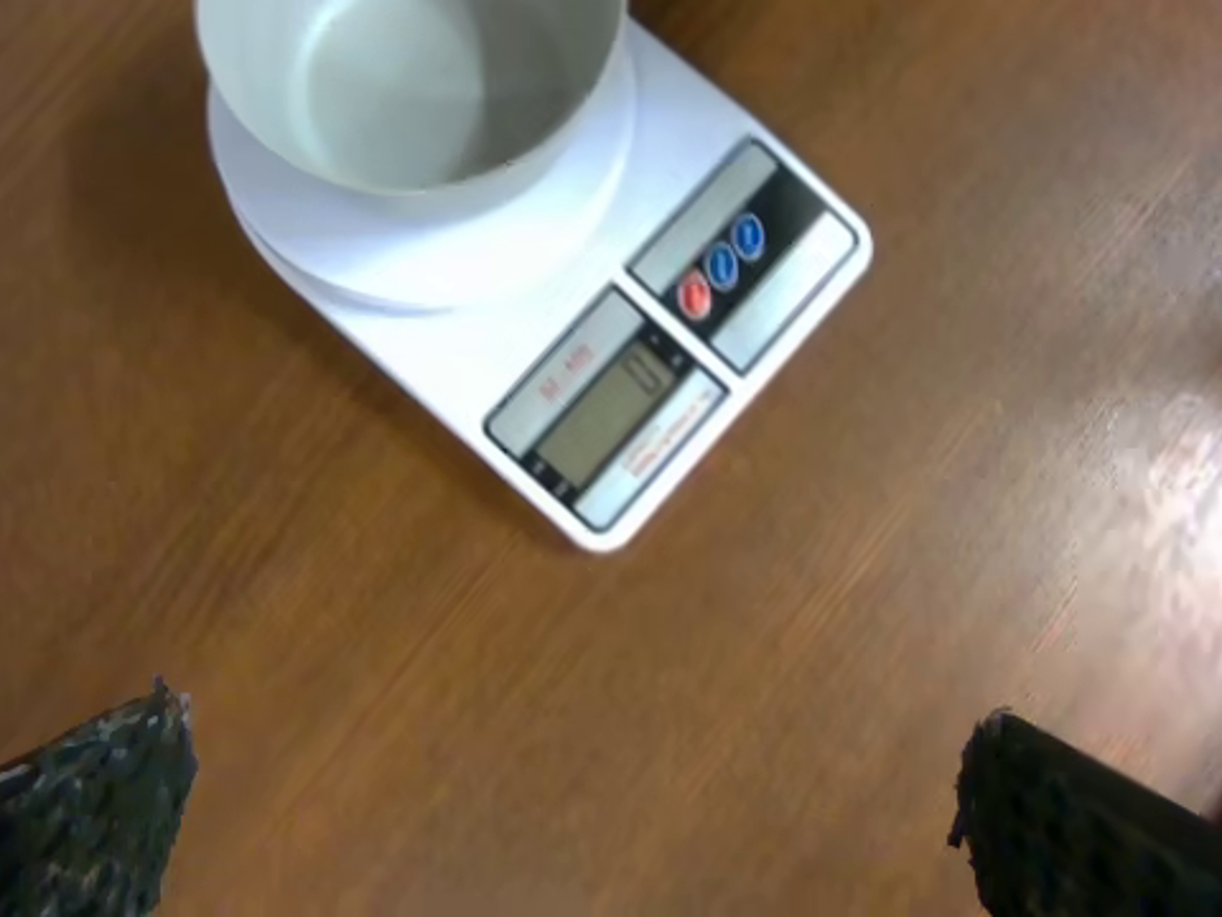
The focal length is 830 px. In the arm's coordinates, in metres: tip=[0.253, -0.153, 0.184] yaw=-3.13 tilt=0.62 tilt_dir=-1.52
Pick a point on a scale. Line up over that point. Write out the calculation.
Scale: pixel (584, 317)
Spot straight below the gripper: (597, 649)
Offset right in the image ≈ -0.006 m
Offset up in the image ≈ 0.112 m
Image right, in the arm's axes = (cos(yaw), sin(yaw)) = (cos(-3.13), sin(-3.13)) = (-1.000, -0.012)
Image up, in the arm's axes = (-sin(yaw), cos(yaw)) = (0.012, -1.000)
Move = offset right * image right + offset up * image up = -0.006 * (-1.000, -0.012) + 0.112 * (0.012, -1.000) = (0.007, -0.112) m
Target = tip + move = (0.253, -0.153) + (0.007, -0.112) = (0.260, -0.265) m
Length of the move = sqrt(0.007^2 + (-0.112)^2) = 0.112 m
Lined up before moving (within 0.02 m)? 0.112 >= 0.02, so no
